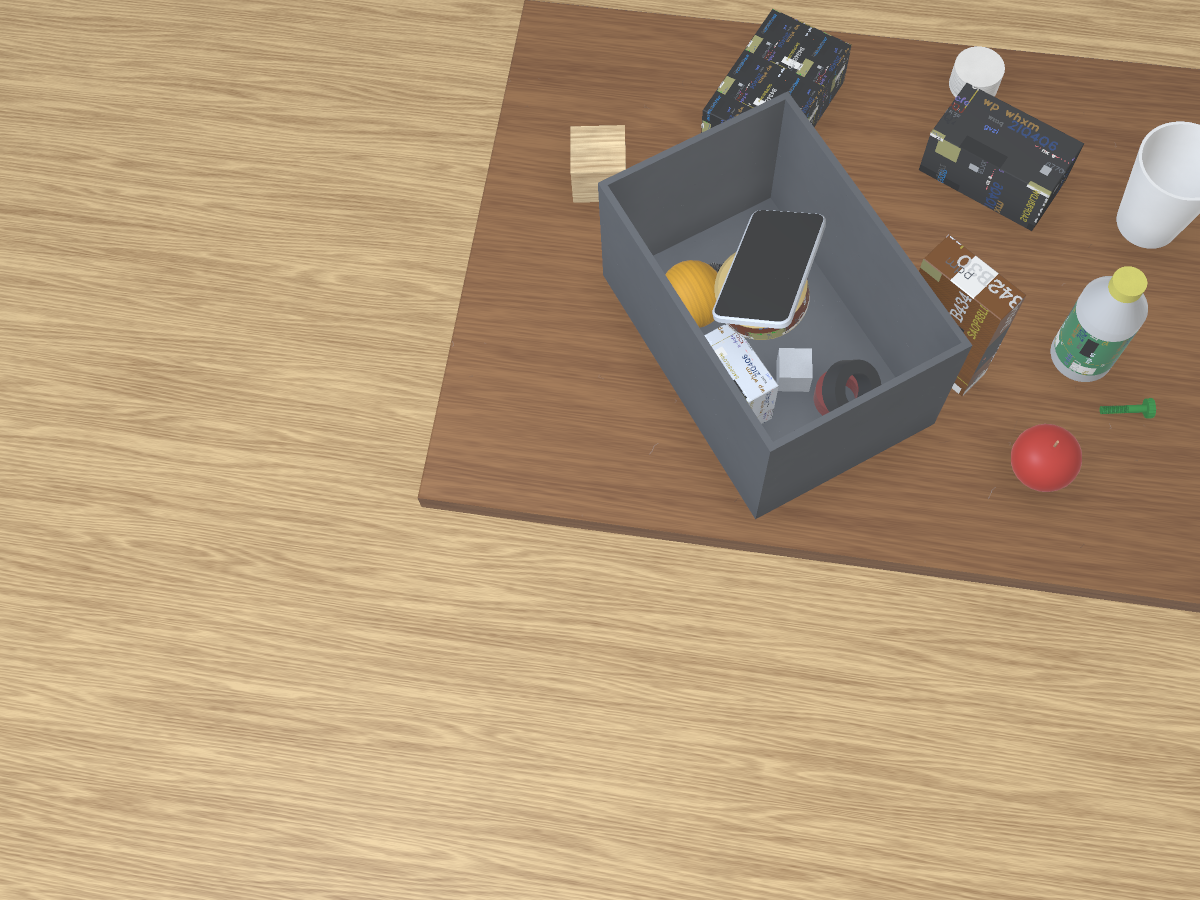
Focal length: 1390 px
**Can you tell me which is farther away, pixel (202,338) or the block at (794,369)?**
The more distant is pixel (202,338).

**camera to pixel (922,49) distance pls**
Close to 1.50 meters.

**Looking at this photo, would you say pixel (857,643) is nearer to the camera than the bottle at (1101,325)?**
nope

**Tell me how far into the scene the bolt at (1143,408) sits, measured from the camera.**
It's 1.32 meters away.

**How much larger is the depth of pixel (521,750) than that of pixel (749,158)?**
Roughly 0.83 meters farther from the camera.

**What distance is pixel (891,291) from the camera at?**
1.27 meters.

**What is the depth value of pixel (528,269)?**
About 1.41 meters.

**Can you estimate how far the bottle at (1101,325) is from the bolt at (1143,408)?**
About 0.12 meters, straight-line.

